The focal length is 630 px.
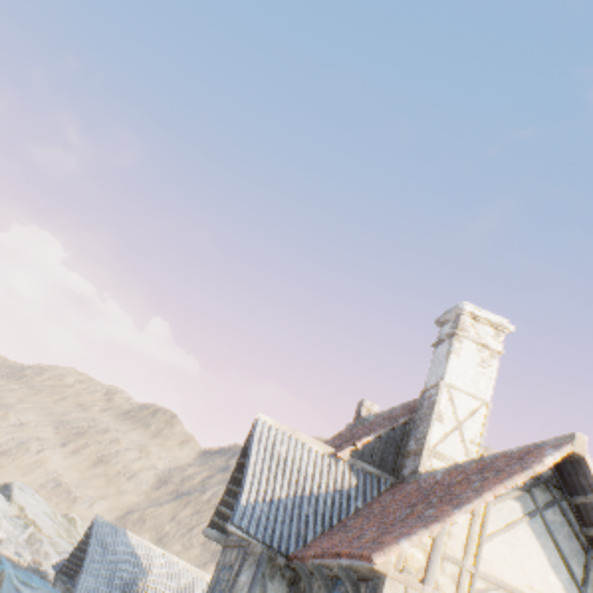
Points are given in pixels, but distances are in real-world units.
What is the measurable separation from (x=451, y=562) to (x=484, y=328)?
864 centimetres

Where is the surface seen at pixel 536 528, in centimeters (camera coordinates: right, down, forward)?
(353, 351, 1151)

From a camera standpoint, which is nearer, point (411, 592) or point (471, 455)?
point (411, 592)

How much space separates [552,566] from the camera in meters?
11.4

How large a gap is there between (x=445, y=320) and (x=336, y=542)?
26.9ft

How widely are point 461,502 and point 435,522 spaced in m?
0.66

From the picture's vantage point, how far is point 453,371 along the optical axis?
17.8 meters

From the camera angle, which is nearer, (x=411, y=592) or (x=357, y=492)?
(x=411, y=592)

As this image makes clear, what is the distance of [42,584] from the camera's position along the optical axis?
26829mm

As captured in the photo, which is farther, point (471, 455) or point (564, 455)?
point (471, 455)

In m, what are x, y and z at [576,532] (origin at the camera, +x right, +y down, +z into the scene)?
(4.13, 3.55, 11.62)

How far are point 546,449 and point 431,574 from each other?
2.73 metres

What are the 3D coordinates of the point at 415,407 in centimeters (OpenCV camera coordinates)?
(304, 295, 1950)

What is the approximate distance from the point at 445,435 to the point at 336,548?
6132 millimetres

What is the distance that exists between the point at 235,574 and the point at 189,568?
17.6 meters

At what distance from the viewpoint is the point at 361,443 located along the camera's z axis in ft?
57.6

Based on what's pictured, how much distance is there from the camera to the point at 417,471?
655 inches

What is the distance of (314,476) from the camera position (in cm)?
1663

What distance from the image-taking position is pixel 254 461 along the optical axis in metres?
16.1

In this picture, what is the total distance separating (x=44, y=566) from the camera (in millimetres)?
40301

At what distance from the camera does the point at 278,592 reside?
564 inches
